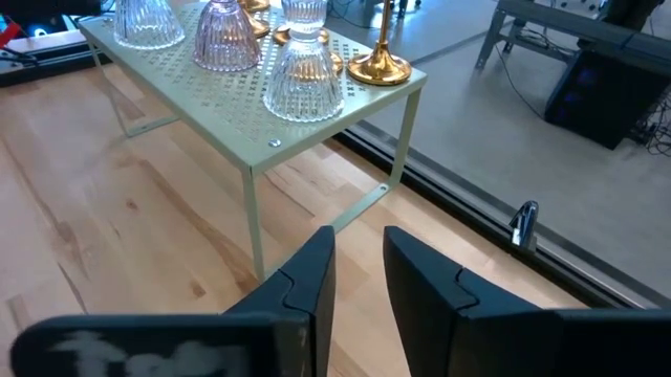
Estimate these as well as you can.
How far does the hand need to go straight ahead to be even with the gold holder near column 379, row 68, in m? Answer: 0.26
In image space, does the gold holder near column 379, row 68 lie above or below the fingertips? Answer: above
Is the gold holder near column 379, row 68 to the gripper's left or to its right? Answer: right
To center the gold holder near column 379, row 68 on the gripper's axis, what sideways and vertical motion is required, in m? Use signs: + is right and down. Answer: [0.03, -0.05]
